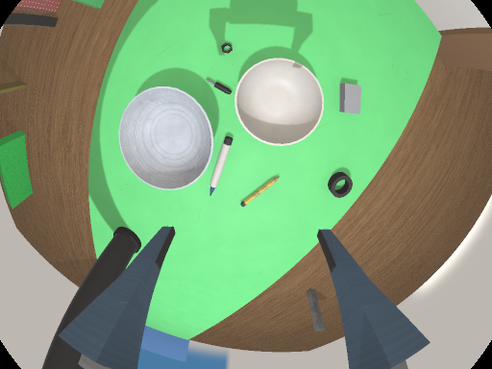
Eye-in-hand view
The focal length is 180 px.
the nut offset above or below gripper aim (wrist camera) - 15 cm up.
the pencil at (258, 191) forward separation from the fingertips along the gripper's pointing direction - 22 cm.
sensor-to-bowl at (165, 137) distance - 30 cm.
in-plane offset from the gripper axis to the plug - 4 cm to the left / 9 cm up.
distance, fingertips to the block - 28 cm.
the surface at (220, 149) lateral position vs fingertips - 5 cm to the left.
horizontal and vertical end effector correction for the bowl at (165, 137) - 15 cm to the left / 1 cm up.
